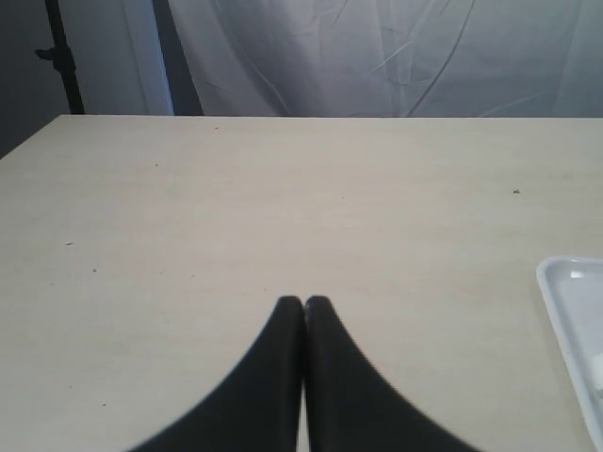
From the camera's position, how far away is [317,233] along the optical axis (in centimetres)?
44.5

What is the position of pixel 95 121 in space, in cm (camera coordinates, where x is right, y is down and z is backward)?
(-30.8, -12.7, -70.5)

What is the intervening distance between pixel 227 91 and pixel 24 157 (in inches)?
16.75

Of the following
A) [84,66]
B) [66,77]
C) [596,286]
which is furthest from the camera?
[84,66]

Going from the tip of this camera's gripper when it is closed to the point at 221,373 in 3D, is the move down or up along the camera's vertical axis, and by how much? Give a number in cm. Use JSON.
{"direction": "down", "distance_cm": 8.2}

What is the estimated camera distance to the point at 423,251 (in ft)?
1.366

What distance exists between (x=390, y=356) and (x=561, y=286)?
15.5cm

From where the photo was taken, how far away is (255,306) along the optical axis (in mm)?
367

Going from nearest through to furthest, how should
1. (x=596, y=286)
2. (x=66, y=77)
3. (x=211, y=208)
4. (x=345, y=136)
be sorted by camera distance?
(x=596, y=286), (x=211, y=208), (x=345, y=136), (x=66, y=77)

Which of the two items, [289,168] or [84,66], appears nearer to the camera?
[289,168]

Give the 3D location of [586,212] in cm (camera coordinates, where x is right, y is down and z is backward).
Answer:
(27.9, 0.7, -45.7)

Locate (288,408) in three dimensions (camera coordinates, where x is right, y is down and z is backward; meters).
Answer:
(-0.002, 0.030, -0.069)

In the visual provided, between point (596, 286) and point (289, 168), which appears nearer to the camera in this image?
point (596, 286)

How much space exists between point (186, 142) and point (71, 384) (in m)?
0.375

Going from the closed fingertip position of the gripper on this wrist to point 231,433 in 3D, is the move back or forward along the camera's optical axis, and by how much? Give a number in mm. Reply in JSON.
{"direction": "back", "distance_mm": 58}

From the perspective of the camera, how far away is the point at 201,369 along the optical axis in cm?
32.0

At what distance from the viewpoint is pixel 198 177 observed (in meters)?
0.546

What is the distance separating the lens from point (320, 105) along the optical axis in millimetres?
859

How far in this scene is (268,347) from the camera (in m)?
0.088

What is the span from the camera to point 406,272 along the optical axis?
39.5 centimetres

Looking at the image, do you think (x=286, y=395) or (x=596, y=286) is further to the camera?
(x=596, y=286)

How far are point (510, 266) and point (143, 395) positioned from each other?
30.4cm

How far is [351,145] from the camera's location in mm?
604

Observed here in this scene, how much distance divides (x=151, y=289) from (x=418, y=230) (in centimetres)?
24.8

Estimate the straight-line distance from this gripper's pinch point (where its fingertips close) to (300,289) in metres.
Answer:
0.265

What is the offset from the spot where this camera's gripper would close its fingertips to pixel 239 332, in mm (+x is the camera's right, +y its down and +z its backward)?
(-46, 63, -225)

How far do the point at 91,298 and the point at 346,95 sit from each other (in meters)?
0.583
